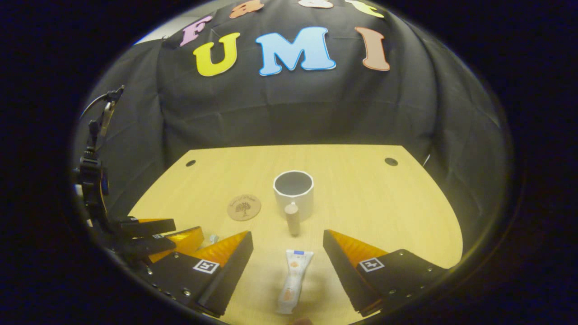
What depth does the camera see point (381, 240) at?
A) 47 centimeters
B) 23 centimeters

B

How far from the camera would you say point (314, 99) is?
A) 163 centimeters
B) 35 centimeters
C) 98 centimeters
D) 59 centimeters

D

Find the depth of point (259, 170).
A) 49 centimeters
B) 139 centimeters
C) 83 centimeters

A

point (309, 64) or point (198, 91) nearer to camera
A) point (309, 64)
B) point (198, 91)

A

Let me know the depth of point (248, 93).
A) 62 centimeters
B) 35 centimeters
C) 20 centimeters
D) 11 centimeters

A

